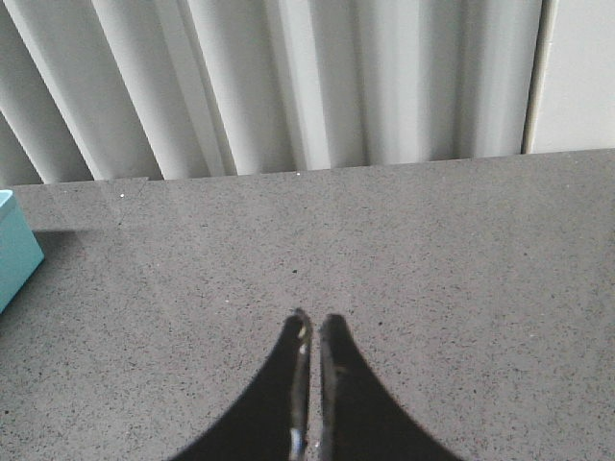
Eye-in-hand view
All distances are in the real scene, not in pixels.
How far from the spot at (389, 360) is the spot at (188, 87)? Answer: 470 mm.
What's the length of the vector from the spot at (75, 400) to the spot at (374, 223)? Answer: 370 mm.
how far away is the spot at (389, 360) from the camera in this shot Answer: 431 mm.
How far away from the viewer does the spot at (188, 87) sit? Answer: 675 mm.
